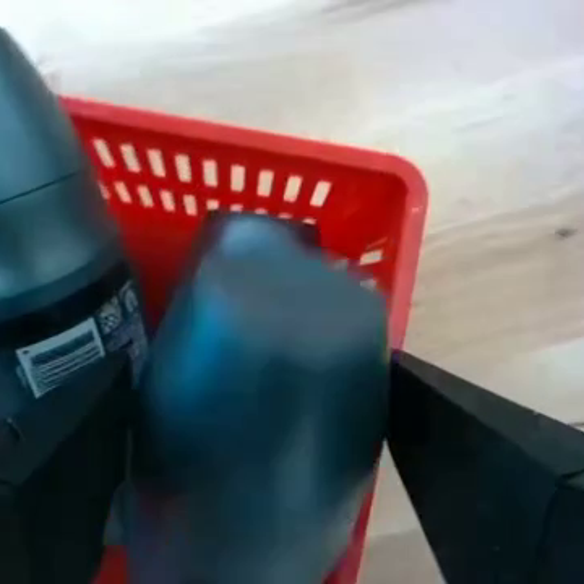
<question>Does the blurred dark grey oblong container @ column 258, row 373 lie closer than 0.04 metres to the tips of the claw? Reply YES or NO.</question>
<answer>YES</answer>
